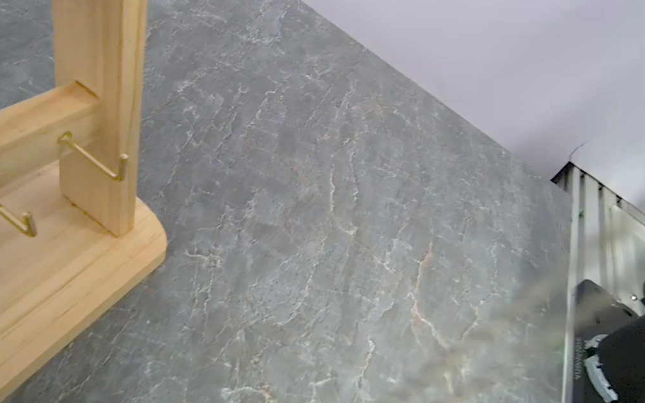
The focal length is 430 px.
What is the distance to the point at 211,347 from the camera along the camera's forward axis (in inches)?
9.55

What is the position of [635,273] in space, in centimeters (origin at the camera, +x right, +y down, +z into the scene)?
(36.0, 7.9, 47.3)

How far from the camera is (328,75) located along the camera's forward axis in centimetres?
48.6

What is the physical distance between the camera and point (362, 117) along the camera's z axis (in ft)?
1.50

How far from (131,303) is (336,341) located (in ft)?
0.41

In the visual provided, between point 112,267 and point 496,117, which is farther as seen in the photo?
point 496,117

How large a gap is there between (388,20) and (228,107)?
299mm

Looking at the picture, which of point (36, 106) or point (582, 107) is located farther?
point (582, 107)

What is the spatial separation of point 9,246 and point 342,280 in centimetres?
19.7

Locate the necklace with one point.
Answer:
(419, 400)

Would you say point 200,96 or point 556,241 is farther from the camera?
point 556,241

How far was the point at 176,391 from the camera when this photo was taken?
0.22 metres

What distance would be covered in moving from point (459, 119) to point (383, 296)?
0.990 feet

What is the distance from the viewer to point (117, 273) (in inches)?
9.45

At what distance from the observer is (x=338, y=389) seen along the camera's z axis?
0.25 m

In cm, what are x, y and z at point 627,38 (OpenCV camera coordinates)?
(34.6, -17.1, 49.6)

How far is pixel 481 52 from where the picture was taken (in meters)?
0.56

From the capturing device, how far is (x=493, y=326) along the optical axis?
33.6cm
